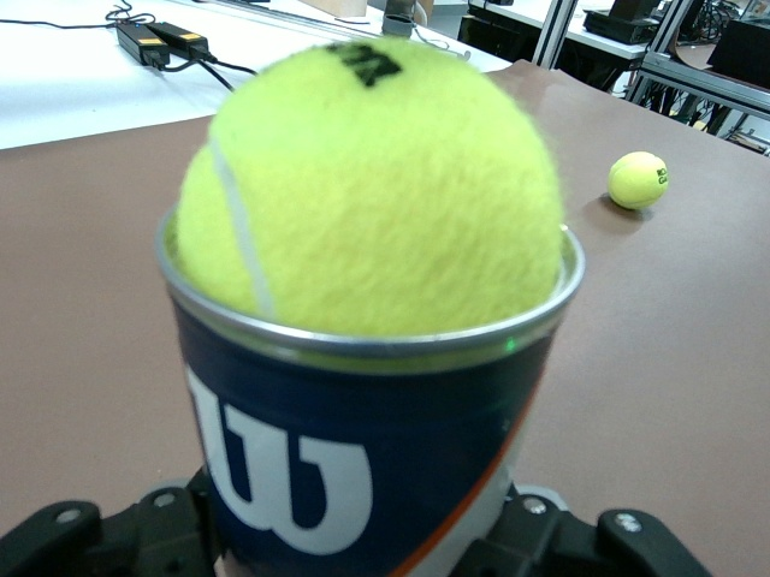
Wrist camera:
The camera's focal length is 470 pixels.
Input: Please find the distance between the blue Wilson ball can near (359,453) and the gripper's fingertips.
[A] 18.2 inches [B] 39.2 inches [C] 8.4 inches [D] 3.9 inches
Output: [D]
